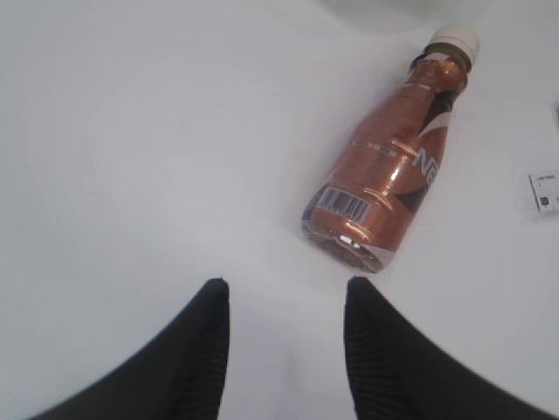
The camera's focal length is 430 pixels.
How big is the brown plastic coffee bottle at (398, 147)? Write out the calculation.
Actual size: about 16.5 cm
Edges: (335, 256), (468, 29)
Size in the image = sqrt((468 - 335)^2 + (256 - 29)^2) = 263 px
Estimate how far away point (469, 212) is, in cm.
28.8
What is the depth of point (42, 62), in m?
0.301
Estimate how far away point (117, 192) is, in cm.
28.1
